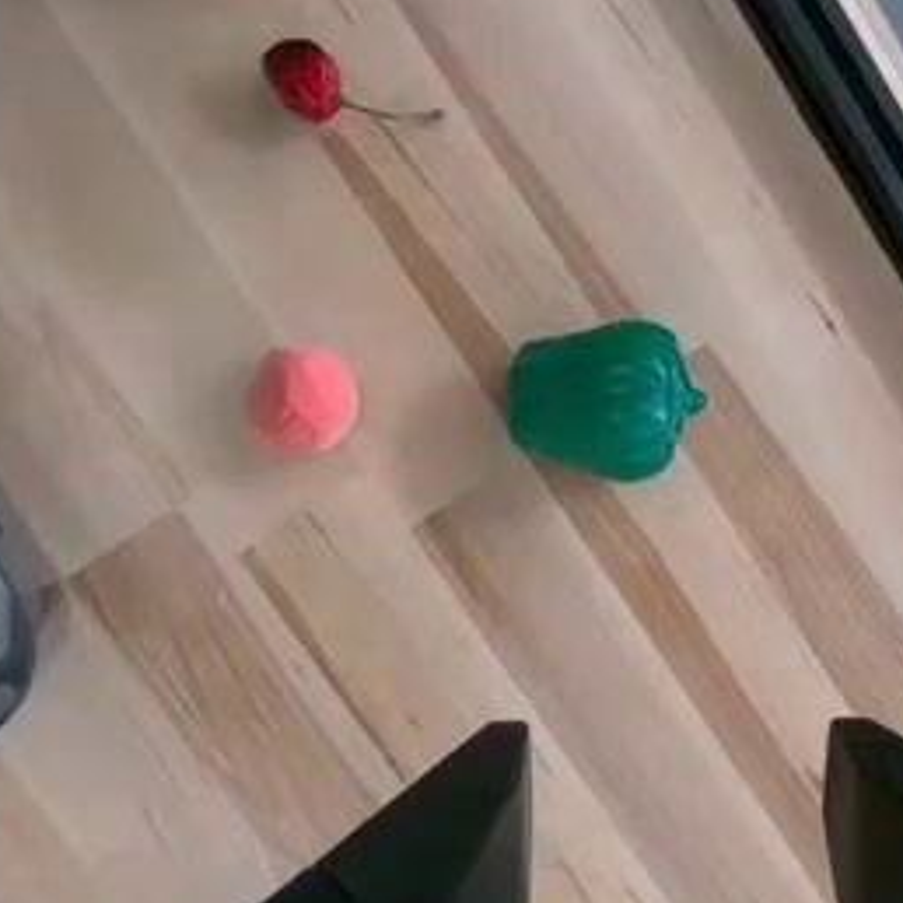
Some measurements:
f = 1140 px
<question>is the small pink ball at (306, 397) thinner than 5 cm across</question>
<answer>yes</answer>
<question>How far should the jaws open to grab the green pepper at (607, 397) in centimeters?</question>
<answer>approx. 5.9 cm</answer>
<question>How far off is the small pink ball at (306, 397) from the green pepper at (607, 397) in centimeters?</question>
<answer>approx. 8.6 cm</answer>
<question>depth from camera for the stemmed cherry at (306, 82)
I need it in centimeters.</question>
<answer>approx. 32.6 cm</answer>
